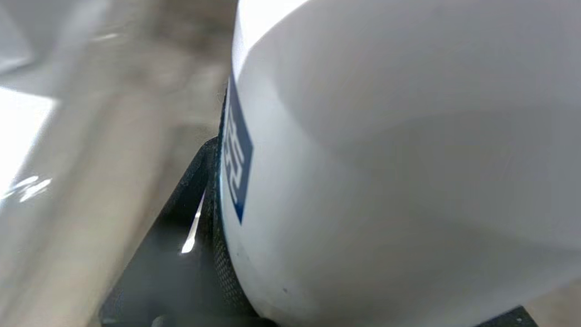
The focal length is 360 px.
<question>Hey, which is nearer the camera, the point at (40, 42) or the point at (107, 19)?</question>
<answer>point at (40, 42)</answer>
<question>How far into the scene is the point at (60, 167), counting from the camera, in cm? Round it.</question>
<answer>18</answer>
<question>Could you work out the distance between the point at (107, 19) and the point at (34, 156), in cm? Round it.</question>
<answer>8</answer>
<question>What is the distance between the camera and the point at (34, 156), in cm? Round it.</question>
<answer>16</answer>
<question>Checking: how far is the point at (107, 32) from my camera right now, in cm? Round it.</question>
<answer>18</answer>
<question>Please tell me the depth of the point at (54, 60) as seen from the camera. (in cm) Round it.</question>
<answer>16</answer>
